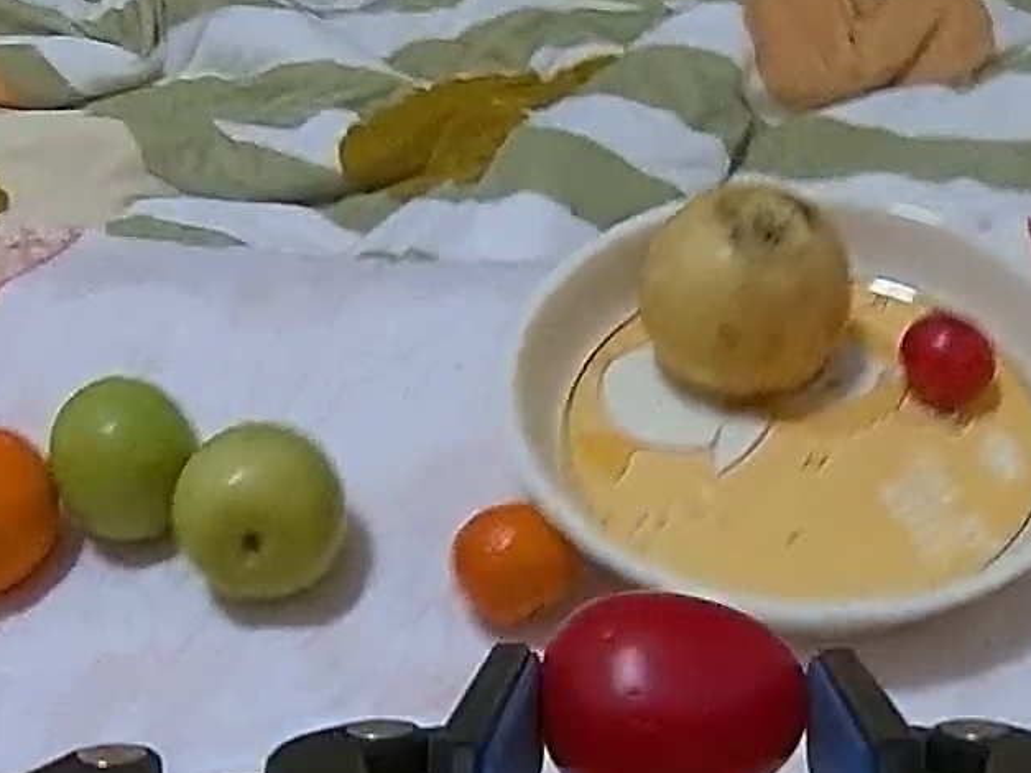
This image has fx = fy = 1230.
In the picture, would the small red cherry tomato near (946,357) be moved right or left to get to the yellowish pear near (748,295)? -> left
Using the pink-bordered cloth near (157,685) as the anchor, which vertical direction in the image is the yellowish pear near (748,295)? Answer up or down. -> up
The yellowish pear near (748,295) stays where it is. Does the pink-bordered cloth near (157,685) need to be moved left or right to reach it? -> right
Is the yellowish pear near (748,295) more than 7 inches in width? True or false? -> false
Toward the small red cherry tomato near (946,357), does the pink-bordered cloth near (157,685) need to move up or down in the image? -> up
